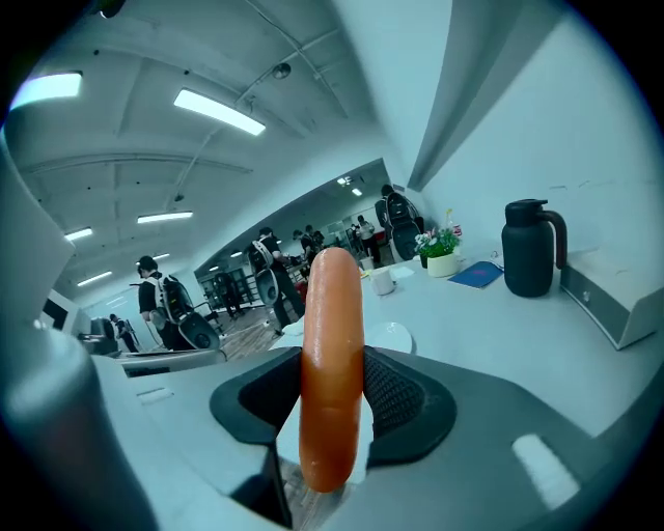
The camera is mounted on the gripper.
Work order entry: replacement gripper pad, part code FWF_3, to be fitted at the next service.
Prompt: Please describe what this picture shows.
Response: A black gripper holds an upright sausage near a white table with a jug, a plant and a cup, while people wearing equipment on their backs stand in a large room behind it.

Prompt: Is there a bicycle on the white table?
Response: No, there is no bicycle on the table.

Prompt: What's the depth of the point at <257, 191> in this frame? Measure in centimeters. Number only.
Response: 307

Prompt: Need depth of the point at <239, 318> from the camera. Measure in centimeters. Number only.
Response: 344

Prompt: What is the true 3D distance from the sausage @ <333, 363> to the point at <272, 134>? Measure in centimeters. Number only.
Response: 334

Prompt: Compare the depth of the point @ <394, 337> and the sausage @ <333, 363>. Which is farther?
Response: point @ <394, 337>

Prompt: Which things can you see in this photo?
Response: I can see a sausage held by a black gripper, a dark jug, a potted plant, a white cup, a white plate, a blue flat item, a box, ceiling lights and several people.

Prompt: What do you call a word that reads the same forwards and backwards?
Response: A palindrome

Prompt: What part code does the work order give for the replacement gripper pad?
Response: The part code is FWF_3.

